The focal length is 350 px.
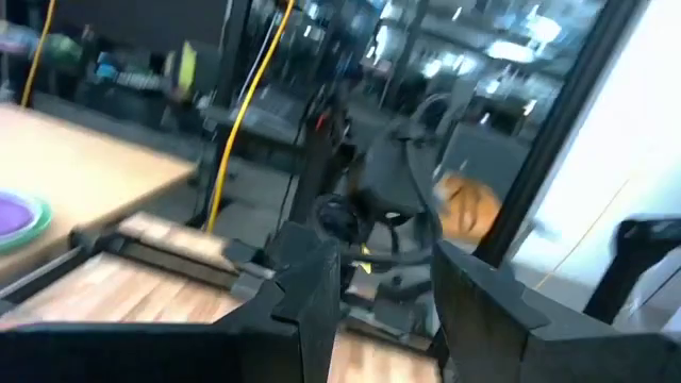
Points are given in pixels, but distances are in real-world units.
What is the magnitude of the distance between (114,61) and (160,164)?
203.6 centimetres

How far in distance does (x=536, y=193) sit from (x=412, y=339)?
0.385 metres

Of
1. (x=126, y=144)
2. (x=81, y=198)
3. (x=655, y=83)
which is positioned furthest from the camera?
(x=655, y=83)

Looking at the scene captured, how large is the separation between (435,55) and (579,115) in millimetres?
2712

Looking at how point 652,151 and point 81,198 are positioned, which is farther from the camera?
point 652,151

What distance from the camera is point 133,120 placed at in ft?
9.251

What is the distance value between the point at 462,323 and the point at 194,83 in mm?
2851

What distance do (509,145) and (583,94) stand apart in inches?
59.12

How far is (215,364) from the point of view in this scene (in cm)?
3.5

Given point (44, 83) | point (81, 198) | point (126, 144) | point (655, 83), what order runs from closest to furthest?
point (81, 198)
point (126, 144)
point (655, 83)
point (44, 83)

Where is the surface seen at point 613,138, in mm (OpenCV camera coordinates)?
(1781, -373, 2249)

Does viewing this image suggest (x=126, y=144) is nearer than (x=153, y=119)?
Yes

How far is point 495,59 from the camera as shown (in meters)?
2.967

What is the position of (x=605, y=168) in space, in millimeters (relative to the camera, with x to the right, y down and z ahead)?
(1761, -179, 2287)

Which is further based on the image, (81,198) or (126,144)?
(126,144)

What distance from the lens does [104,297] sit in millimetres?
593

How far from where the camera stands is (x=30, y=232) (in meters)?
0.646

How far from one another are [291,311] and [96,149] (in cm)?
134.4

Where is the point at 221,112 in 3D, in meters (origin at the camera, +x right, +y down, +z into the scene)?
(-0.335, -0.229, 0.947)

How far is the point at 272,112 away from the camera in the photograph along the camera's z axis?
3.375ft

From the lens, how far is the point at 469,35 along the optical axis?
114.51 inches

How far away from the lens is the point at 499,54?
2.948 metres

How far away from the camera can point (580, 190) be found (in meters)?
2.391
